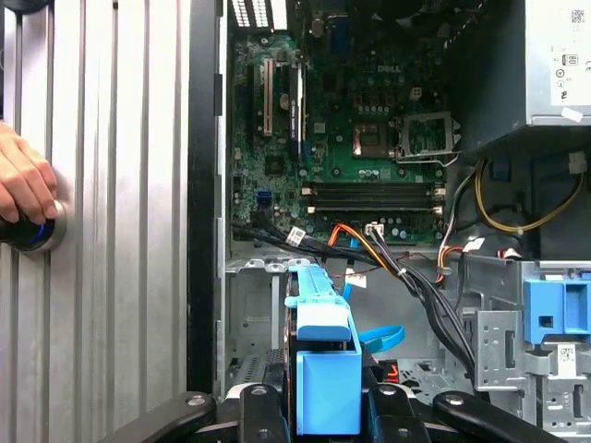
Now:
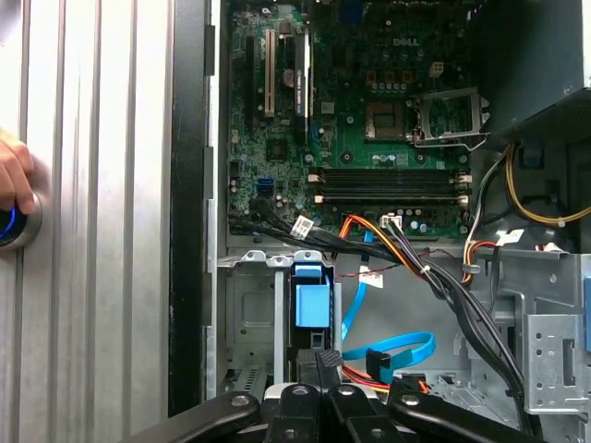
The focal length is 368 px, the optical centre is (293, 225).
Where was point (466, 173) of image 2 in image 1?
[441, 186]
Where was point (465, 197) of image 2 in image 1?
[439, 208]
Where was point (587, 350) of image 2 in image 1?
[525, 339]
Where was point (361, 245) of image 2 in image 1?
[347, 250]
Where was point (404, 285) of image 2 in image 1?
[384, 285]
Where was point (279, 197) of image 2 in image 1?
[276, 207]
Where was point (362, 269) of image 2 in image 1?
[348, 271]
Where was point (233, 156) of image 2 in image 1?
[236, 171]
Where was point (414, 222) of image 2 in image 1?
[395, 229]
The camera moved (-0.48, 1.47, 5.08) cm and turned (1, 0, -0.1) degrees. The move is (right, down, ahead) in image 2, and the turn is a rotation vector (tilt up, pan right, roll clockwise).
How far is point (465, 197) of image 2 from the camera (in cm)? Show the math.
Same point in image 1: (439, 208)
Lens distortion: small
Without the rotation = (439, 208) rotated by (-1, 0, 0.1) degrees = (439, 215)
Shift in x = 439 - 465 = -26 px
Pixels from centre = 439 - 293 = 146 px
Depth = (focal length * move right - pixels from centre * move ahead) / shift = (368 * (-0.48) - 146 * 5.08) / (-26) = (-176.64 - 741.68) / (-26) = -918.32 / (-26) = 35.3 cm
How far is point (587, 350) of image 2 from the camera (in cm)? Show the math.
Same point in image 1: (525, 339)
Lens distortion: small
Without the rotation = (525, 339) rotated by (-1, 0, 0.1) degrees = (526, 346)
Shift in x = 526 - 587 = -61 px
Pixels from centre = 526 - 293 = 233 px
Depth = (focal length * move right - pixels from centre * move ahead) / shift = (368 * (-0.48) - 233 * 5.08) / (-61) = (-176.64 - 1183.64) / (-61) = -1360.28 / (-61) = 22.3 cm
